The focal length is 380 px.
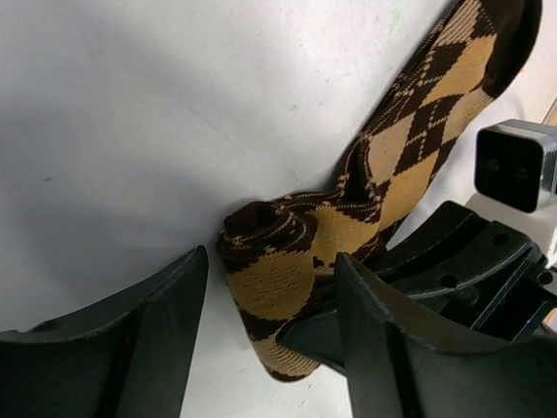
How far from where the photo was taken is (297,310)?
0.523 feet

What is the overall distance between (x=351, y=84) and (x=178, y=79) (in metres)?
0.08

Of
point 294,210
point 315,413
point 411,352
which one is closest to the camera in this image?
point 411,352

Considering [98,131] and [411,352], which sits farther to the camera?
[98,131]

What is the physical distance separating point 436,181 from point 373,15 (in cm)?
13.7

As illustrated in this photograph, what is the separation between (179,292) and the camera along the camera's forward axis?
11.4 centimetres

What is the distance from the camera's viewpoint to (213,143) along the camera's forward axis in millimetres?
137

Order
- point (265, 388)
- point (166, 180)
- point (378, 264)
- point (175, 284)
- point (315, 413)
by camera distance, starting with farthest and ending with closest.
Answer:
point (315, 413), point (265, 388), point (378, 264), point (166, 180), point (175, 284)

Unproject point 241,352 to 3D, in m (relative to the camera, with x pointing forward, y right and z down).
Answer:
(0.196, -0.019, 0.074)

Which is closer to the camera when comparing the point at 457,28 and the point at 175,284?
the point at 175,284

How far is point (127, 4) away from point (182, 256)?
7.9cm

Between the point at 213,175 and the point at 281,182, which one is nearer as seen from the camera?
the point at 213,175

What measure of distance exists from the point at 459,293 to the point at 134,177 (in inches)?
5.83

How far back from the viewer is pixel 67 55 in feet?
0.32

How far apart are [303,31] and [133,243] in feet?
0.32

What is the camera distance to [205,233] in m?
0.15

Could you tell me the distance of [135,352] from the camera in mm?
82

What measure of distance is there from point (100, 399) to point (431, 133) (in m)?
0.20

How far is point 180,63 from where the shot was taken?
0.12 m

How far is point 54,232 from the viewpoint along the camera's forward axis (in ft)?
0.37

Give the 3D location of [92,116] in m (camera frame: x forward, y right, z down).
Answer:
(0.108, -0.053, -0.026)

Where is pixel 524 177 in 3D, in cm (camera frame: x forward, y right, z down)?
(20.1, 13.2, -1.7)

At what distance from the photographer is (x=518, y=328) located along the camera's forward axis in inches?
6.91
